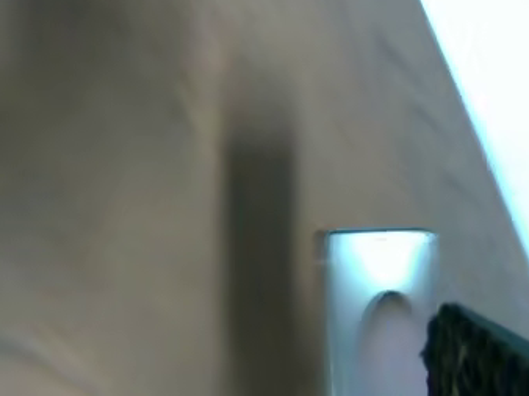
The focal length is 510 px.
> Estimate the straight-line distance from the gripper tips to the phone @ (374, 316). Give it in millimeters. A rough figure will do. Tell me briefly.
Looks like 162 millimetres.
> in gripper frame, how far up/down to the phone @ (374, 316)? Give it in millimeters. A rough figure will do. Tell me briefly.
Move the gripper 95 millimetres down.
